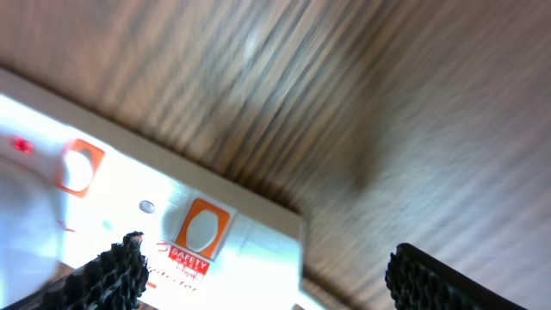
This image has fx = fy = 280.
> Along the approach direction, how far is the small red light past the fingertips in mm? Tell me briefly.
26 millimeters more.
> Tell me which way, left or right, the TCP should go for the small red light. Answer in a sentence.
Pretty sure it's left.
